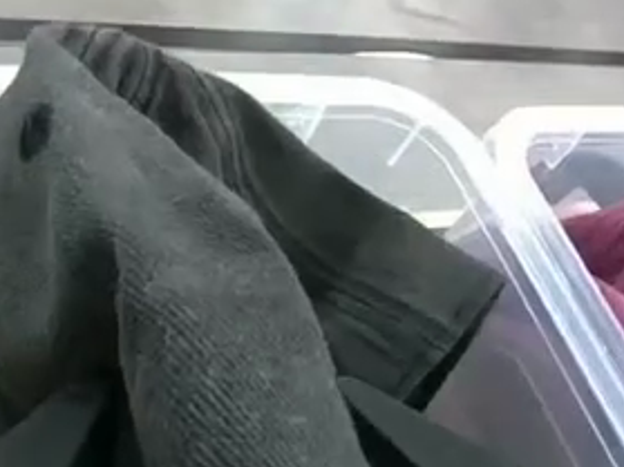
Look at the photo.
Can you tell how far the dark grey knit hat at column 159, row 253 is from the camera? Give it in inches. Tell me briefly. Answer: About 3.4 inches.
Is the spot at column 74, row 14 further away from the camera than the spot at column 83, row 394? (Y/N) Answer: Y
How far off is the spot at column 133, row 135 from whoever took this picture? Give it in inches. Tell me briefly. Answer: Looks like 4.0 inches.
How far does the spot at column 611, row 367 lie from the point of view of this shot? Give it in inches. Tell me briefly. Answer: It's 8.0 inches away.
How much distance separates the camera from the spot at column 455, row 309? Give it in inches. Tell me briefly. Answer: I'd estimate 6.8 inches.
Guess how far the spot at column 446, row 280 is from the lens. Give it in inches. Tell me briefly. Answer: I'd say 6.9 inches.
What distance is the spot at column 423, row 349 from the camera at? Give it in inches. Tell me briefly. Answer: The spot at column 423, row 349 sits about 6.6 inches away.
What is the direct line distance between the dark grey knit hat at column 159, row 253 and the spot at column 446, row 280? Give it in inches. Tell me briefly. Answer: That's roughly 4.0 inches.
